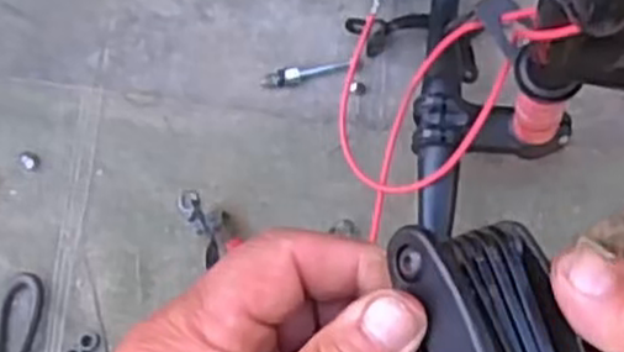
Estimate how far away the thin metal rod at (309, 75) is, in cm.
76.8
